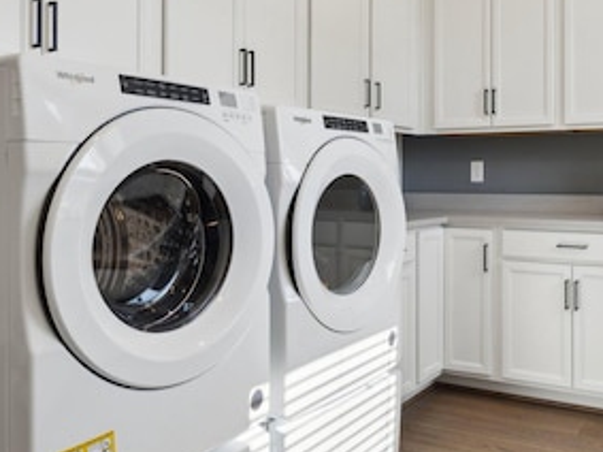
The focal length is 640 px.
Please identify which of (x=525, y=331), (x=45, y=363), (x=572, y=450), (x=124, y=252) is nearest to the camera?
(x=45, y=363)

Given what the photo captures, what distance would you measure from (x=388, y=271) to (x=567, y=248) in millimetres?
957

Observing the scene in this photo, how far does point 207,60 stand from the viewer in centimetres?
220

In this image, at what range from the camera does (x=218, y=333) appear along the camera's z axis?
1.68 m

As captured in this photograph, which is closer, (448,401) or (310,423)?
(310,423)

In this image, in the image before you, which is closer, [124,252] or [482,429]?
[124,252]

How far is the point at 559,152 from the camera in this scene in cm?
317

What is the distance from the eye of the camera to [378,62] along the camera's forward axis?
9.76ft

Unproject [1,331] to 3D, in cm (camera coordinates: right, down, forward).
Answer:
(-54, 19, 139)

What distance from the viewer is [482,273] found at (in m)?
2.99

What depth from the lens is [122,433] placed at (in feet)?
4.93

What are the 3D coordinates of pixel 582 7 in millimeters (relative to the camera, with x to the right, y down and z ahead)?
(1308, -1017, 2718)

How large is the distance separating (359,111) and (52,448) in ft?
6.29

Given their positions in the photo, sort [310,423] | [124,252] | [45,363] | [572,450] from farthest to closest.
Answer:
[572,450], [310,423], [124,252], [45,363]

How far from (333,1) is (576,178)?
154cm

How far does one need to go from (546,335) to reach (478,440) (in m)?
0.57

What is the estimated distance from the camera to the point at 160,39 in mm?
2052

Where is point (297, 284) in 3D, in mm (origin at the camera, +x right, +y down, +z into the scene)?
(3, 166, 1956)

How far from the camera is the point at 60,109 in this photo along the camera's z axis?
134 centimetres

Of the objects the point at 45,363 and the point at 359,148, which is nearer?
the point at 45,363

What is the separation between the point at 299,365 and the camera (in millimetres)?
1969

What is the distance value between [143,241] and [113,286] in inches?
4.9

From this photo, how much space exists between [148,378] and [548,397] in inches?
81.3
